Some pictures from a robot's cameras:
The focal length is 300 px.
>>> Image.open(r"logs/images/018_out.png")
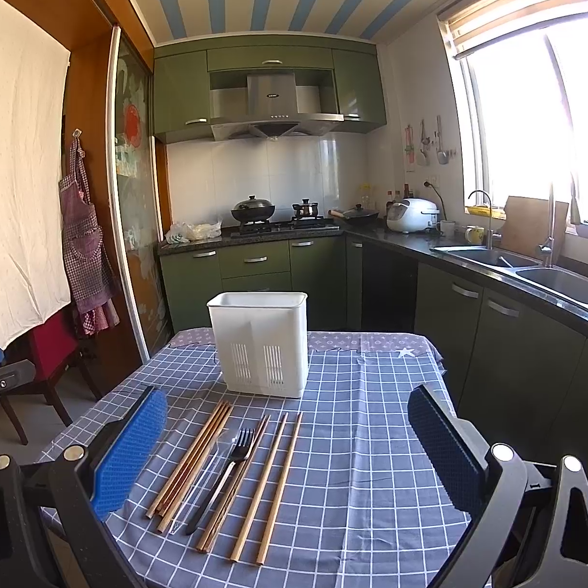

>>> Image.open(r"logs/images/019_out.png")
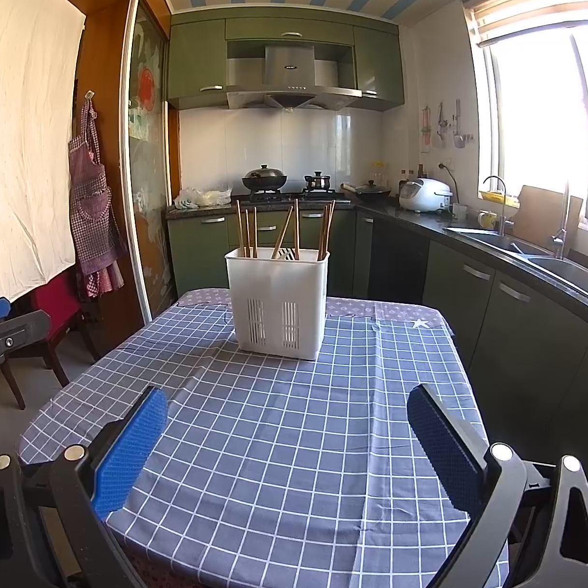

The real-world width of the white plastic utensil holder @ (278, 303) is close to 140 mm.
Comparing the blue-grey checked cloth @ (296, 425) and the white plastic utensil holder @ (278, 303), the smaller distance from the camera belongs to the blue-grey checked cloth.
